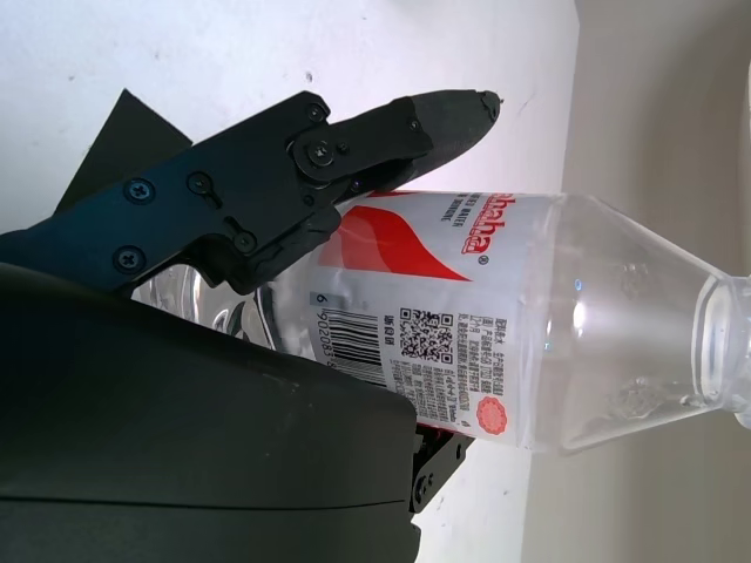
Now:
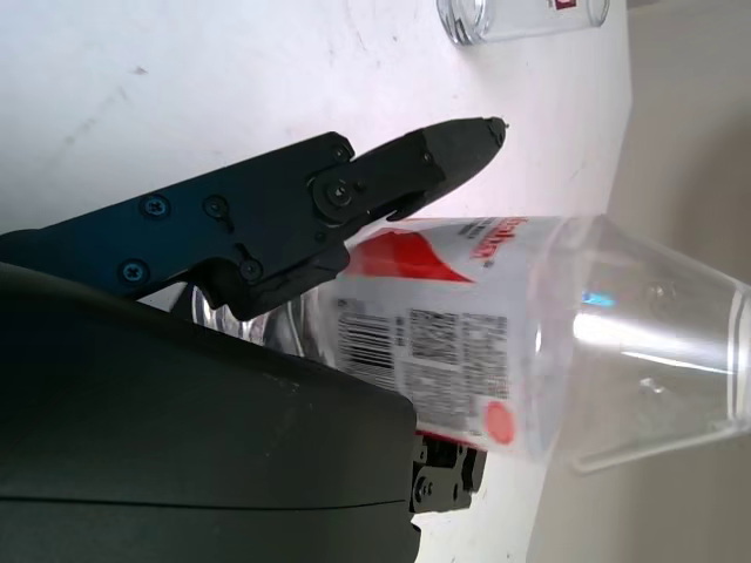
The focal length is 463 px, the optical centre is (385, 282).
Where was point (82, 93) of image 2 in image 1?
out of view
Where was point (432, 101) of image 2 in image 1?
[325, 36]
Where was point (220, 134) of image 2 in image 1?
[57, 69]
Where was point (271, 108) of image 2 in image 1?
[121, 42]
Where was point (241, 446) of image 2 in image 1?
on the gripper
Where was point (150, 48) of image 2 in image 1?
out of view
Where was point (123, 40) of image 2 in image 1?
out of view
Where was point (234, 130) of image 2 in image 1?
[75, 65]
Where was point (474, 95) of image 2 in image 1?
[377, 31]
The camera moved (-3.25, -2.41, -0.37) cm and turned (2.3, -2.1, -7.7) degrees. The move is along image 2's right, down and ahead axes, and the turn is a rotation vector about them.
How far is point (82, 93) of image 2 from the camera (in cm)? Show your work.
In image 1: out of view, so can't triangulate
Estimated depth ≈ 11.9 cm
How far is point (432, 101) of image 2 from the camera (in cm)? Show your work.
In image 1: (325, 36)
Lens distortion: small
Without the rotation = (325, 36) rotated by (-2.3, 2.1, 7.7) degrees = (375, 55)
Disparity in x = 375 - 432 = -57 px
Pixels from centre = 375 - 385 = -10 px
Depth = (focal length * move right - pixels from centre * move ahead) / disparity = (463 * (-3.25) - (-10) * (-0.37)) / (-57) = (-1504.75 - 3.7) / (-57) = -1508.45 / (-57) = 26.5 cm
